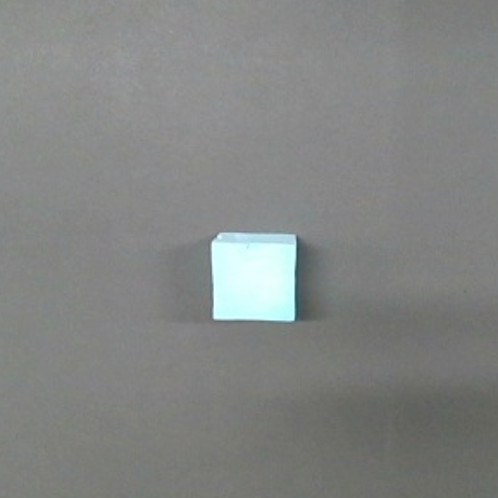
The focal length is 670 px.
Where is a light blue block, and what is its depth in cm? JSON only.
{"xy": [252, 262], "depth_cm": 48.7}
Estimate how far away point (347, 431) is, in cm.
58.2
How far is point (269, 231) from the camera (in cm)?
54.5
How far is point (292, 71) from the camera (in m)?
0.517
